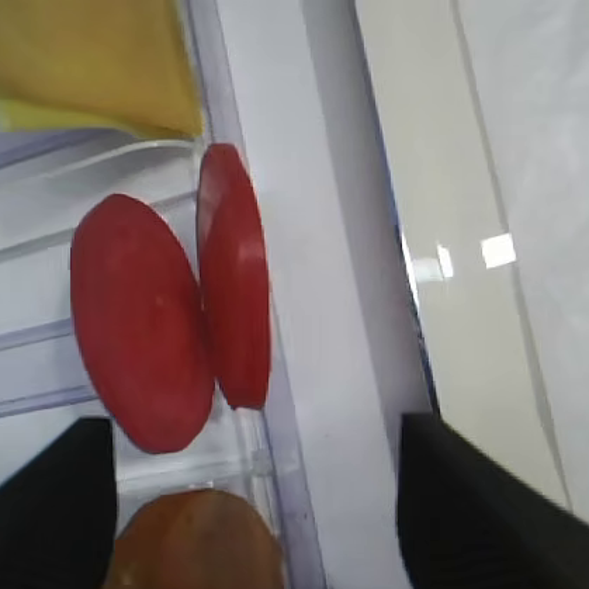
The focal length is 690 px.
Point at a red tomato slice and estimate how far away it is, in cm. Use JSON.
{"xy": [135, 294], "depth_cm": 21.5}
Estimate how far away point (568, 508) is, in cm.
22.0
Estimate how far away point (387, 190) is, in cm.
24.8
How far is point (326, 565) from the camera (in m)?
0.249
